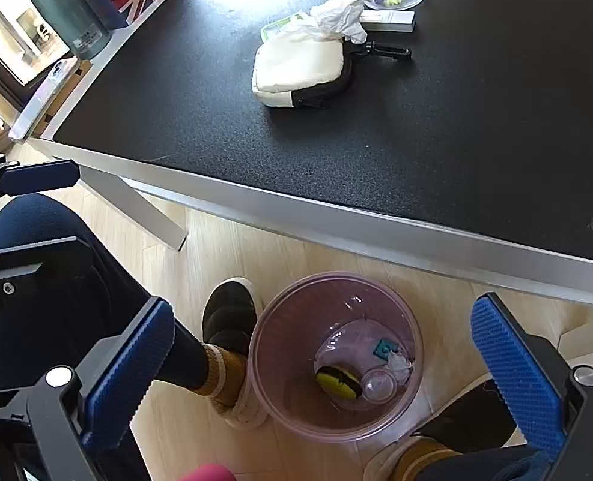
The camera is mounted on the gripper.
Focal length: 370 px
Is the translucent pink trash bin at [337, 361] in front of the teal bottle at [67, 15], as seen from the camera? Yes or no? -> no
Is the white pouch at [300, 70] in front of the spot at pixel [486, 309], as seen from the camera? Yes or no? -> no
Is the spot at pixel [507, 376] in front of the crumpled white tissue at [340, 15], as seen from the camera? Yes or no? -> yes
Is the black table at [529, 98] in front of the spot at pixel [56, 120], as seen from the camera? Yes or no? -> yes
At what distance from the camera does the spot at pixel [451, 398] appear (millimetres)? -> 528mm
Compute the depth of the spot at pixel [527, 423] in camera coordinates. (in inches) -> 2.7in
